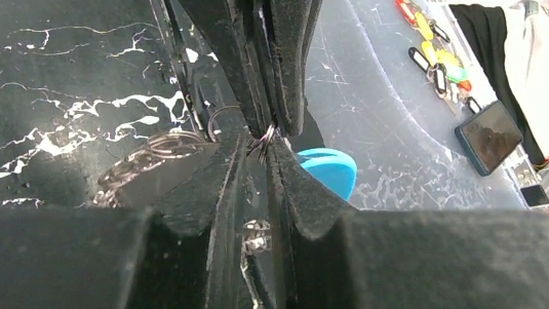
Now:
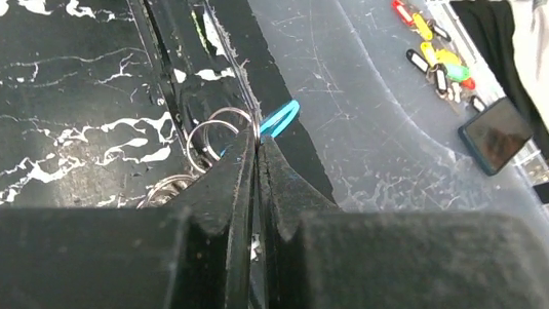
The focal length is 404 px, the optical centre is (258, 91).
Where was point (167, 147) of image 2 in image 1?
[179, 127]
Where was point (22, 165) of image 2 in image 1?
[30, 136]
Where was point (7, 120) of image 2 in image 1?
[16, 88]
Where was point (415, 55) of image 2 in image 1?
[416, 54]
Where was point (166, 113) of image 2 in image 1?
[178, 92]
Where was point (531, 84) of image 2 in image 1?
[519, 91]
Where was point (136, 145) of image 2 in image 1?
[148, 123]
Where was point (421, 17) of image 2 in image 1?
[423, 17]
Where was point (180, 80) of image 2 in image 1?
[192, 60]
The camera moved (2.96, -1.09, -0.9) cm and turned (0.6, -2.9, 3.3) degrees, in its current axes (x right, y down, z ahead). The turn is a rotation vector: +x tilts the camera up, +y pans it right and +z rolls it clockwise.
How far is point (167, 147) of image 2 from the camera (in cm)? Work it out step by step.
Match in image 1: (179, 127)
Lens distortion: small
Corrected for the turn = (179, 127) rotated by (-0.6, 2.9, -3.3) degrees = (202, 135)
Shift in x = 202 - 167 = 35 px
Pixels from centre = 202 - 258 = -56 px
Depth = (focal length · move right - pixels from centre · move ahead) / shift = (404 · 2.96 - (-56) · (-0.9)) / 35 = (1195.84 - 50.4) / 35 = 1145.44 / 35 = 32.7 cm
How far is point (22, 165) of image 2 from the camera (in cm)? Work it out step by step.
Match in image 1: (30, 136)
Lens distortion: small
Corrected for the turn = (30, 136) rotated by (-0.6, 2.9, -3.3) degrees = (59, 151)
Shift in x = 59 - 22 = 37 px
Pixels from centre = 59 - 258 = -199 px
Depth = (focal length · move right - pixels from centre · move ahead) / shift = (404 · 2.96 - (-199) · (-0.9)) / 37 = (1195.84 - 179.1) / 37 = 1016.74 / 37 = 27.5 cm
